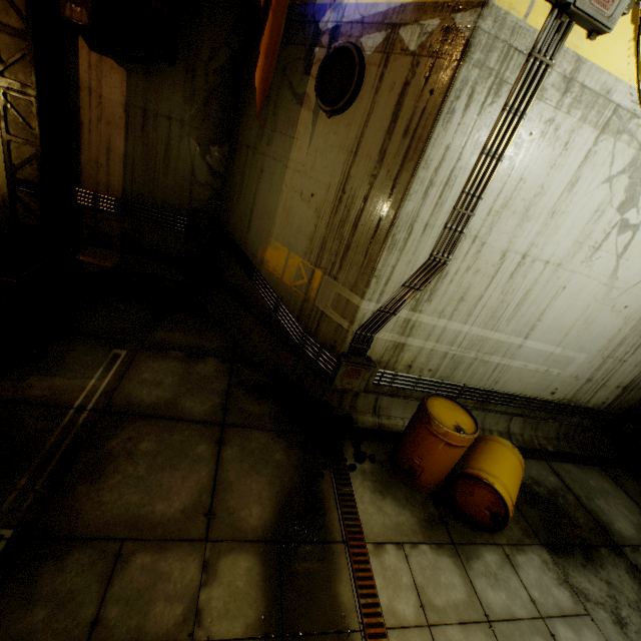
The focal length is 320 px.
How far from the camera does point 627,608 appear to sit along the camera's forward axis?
159 inches

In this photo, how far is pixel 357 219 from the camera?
447cm

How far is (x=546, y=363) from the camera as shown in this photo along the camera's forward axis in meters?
5.75

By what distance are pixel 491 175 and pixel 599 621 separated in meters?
5.45

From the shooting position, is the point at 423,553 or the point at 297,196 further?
the point at 297,196

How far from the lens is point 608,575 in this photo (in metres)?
4.36

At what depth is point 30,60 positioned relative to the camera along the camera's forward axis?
4934mm

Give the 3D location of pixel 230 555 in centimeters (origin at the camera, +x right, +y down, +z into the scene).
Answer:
(-89, 233, 318)

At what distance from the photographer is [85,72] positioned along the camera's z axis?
5.52m

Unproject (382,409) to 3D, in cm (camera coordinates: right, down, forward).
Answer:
(108, 156, 562)

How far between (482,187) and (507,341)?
265 cm

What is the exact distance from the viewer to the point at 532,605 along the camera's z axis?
3689 millimetres

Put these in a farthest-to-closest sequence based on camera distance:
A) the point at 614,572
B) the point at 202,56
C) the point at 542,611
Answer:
1. the point at 202,56
2. the point at 614,572
3. the point at 542,611

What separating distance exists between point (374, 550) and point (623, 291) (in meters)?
5.49

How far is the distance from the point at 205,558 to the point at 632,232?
22.4 feet

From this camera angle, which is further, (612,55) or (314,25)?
(314,25)

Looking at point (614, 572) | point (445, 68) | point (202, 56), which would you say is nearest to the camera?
point (445, 68)

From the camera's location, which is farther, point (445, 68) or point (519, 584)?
point (519, 584)

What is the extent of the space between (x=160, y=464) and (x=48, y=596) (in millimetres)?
1333

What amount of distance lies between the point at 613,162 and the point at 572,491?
5277 mm

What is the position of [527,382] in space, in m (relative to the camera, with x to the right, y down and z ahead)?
(3.83, 1.14, 5.94)

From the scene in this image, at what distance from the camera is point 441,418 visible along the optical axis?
13.9 feet

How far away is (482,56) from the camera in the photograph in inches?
131
